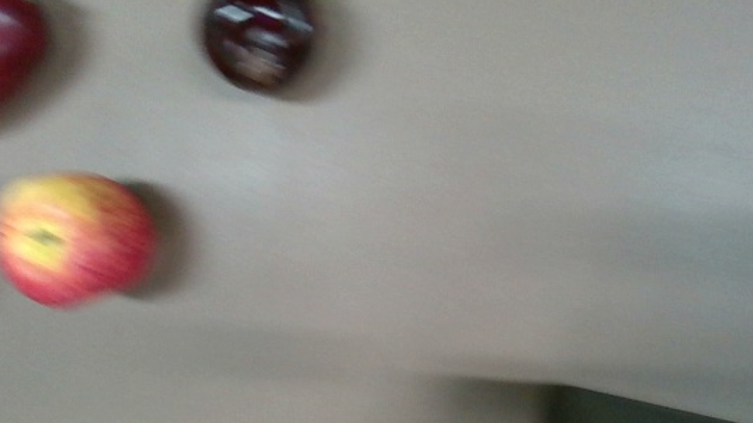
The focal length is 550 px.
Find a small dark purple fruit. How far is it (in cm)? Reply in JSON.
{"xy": [260, 23], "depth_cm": 25.5}
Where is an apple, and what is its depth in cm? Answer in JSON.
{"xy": [72, 236], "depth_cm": 27.9}
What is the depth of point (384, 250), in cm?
31.4
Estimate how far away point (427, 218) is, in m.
0.306
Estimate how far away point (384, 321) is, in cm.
32.1
